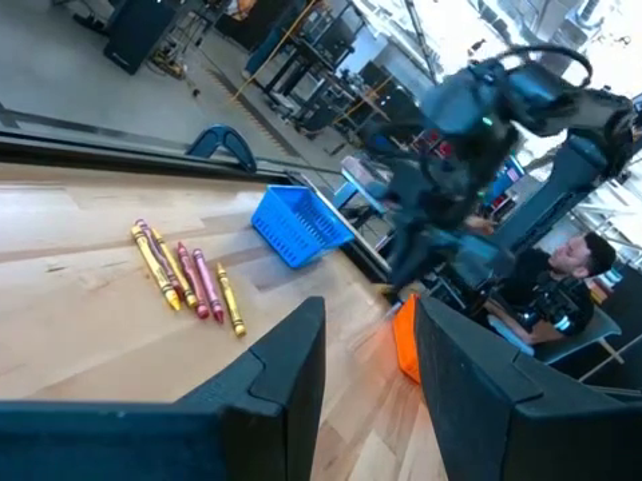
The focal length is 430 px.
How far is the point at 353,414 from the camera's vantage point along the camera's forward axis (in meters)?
0.425

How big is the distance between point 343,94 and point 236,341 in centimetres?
445.6

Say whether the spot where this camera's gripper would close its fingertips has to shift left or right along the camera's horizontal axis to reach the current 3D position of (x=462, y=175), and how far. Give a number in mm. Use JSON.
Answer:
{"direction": "right", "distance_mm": 121}

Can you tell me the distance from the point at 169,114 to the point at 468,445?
133.50 inches

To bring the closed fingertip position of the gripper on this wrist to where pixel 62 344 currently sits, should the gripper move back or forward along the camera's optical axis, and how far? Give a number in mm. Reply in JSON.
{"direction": "forward", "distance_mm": 155}

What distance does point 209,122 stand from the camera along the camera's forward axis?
11.834ft

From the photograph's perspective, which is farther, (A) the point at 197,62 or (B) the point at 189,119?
(A) the point at 197,62

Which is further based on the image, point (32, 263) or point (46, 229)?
point (46, 229)

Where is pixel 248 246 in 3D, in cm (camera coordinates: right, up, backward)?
(-8.8, -0.7, -52.9)

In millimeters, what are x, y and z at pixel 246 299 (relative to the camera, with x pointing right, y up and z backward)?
(-75, -60, -442)

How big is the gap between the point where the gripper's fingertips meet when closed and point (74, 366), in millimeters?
226

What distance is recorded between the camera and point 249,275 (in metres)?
0.480

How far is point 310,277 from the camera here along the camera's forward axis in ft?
1.947

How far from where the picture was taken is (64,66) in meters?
2.516

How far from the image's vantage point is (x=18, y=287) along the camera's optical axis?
271mm

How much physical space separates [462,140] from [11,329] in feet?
1.204

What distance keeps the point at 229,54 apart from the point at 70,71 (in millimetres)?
2843

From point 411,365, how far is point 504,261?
0.797 feet

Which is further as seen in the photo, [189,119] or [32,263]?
[189,119]

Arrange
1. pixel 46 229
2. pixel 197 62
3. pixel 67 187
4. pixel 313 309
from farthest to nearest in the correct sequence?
pixel 197 62 → pixel 67 187 → pixel 46 229 → pixel 313 309

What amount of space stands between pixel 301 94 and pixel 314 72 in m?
0.263

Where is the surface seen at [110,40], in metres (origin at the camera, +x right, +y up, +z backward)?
(-1.466, 1.394, -3.056)

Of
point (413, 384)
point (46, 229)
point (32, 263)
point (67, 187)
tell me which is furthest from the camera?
point (413, 384)

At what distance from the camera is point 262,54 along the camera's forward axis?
4.654 m

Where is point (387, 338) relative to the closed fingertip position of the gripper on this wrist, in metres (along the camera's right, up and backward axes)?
(0.083, -0.123, -0.518)

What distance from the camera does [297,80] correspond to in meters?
4.643

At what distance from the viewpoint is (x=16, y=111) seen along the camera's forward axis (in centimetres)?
188.0
